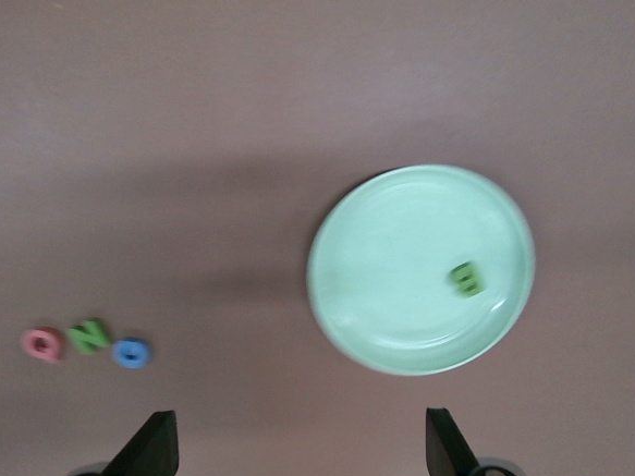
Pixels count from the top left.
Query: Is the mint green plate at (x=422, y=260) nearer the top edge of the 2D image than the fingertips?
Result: yes
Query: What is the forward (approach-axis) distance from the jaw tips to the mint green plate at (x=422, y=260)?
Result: 237mm
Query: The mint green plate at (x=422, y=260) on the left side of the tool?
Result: no
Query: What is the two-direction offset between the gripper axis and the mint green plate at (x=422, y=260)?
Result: 100mm right and 35mm up
